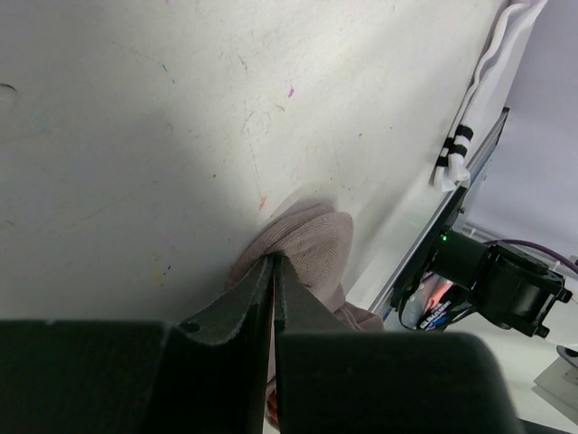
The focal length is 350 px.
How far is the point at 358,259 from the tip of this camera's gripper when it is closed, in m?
0.132

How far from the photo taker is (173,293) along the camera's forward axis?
118mm

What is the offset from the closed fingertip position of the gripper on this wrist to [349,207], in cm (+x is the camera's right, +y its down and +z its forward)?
(4.2, -2.5, 6.0)

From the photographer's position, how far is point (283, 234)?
152mm

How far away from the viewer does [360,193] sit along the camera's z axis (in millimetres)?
214

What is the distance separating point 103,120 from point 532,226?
81.6cm

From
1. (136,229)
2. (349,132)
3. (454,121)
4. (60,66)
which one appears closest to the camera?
(60,66)

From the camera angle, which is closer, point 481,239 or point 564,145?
point 564,145

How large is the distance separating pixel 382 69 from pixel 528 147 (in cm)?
57.5

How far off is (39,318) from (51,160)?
40mm

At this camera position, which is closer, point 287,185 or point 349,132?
point 287,185

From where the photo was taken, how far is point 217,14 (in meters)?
0.087

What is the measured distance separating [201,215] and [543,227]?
777mm

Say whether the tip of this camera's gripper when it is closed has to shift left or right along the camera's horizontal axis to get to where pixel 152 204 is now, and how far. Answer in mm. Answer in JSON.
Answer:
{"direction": "left", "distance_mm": 31}

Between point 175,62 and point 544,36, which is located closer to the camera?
point 175,62

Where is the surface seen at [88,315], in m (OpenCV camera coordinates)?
(-0.054, 0.026, 0.095)

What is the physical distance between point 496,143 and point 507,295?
0.329 metres

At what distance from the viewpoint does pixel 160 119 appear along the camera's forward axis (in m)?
0.087

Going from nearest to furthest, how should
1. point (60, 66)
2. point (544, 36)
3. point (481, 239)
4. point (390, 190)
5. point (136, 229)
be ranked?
1. point (60, 66)
2. point (136, 229)
3. point (390, 190)
4. point (544, 36)
5. point (481, 239)

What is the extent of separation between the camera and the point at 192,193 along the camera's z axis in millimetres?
106

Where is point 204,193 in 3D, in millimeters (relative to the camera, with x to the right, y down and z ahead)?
(-26, -8, 110)

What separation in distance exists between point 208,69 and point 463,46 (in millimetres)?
237

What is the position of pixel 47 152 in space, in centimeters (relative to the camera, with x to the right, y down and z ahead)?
(-4.8, -1.3, 7.0)

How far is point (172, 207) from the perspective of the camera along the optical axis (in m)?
0.102

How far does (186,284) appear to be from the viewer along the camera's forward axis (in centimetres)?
12.2

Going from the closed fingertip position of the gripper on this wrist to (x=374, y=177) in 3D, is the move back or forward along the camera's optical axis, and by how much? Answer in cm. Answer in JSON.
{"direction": "forward", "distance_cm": 7.2}

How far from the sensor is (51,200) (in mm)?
74
